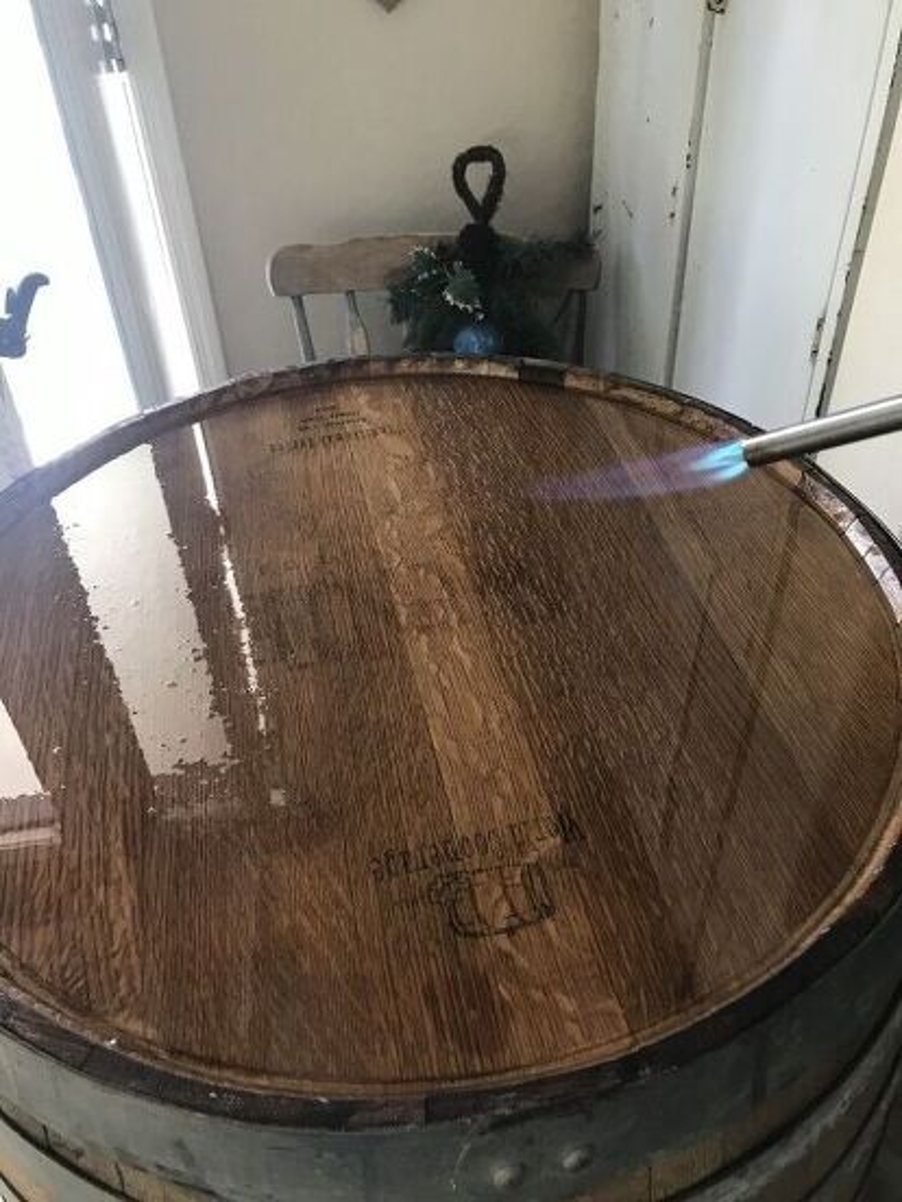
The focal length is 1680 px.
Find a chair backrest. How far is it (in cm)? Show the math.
Position in the image: (378, 273)
Edges: (269, 277), (595, 281)
Span in the image = √((595 − 269)² + (281 − 277)²) = 326 px
Actual span ≈ 38.4 cm
Distance from the camera = focal length × actual span ÷ span in the image = 1680 × 38.4 ÷ 326 = 197.9 cm
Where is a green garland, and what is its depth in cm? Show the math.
Position in the image: (484, 299)
Edges: (391, 305), (584, 253)
Span in the image = √((584 − 391)² + (305 − 253)²) = 200 px
Actual span ≈ 23.1 cm
Distance from the camera = focal length × actual span ÷ span in the image = 1680 × 23.1 ÷ 200 = 194.0 cm
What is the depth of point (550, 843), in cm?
114.7
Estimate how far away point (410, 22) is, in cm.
191.3
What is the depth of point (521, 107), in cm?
199.6
